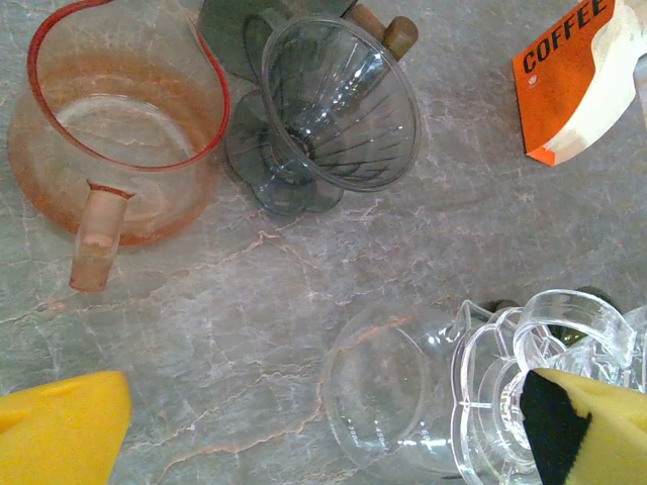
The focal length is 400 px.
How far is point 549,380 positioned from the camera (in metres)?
0.082

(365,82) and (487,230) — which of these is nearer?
(365,82)

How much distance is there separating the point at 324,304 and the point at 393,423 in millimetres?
102

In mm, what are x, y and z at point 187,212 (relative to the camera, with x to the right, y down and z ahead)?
(-77, -18, 233)

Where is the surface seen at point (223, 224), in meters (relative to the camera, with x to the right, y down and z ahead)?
(-0.061, -0.012, 0.256)

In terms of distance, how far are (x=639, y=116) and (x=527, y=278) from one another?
18.28 inches

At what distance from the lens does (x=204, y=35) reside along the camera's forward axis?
0.273 meters

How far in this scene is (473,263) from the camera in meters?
0.367

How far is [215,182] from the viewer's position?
0.845ft

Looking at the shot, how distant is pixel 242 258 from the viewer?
25.7 cm

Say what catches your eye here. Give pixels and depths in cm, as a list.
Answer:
- orange-tinted carafe (115,130): 23.4 cm
- grey dripper (334,100): 26.3 cm

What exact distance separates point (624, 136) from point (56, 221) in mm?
733

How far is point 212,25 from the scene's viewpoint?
27.0 cm

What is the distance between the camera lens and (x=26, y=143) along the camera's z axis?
0.198 metres

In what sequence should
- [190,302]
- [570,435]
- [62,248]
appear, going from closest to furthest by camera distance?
[570,435]
[62,248]
[190,302]

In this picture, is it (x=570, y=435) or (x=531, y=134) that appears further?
(x=531, y=134)

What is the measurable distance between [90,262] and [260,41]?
149mm

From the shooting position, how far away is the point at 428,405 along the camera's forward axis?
1.006 feet
